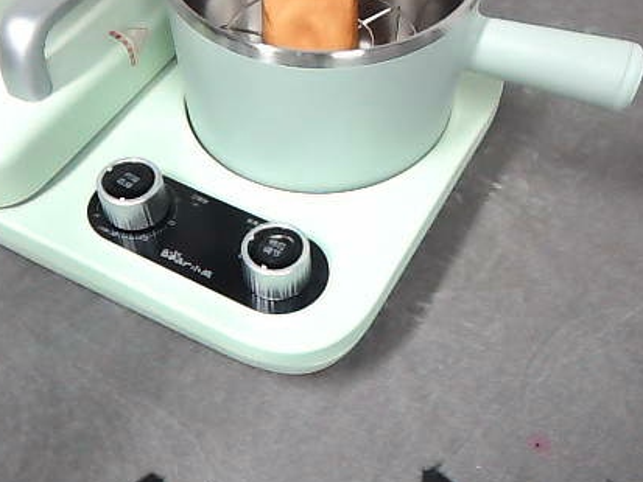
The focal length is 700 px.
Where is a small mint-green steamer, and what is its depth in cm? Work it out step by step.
Location: (296, 120)
Edges: (182, 74), (642, 74)
Span in pixels = 642 − 182 = 460 px
Real span ≈ 21.9 cm
Depth = focal length × real span ÷ span in pixels = 700 × 21.9 ÷ 460 = 33.3 cm
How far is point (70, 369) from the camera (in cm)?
38.3
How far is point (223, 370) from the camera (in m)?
0.381
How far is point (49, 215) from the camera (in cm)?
36.7
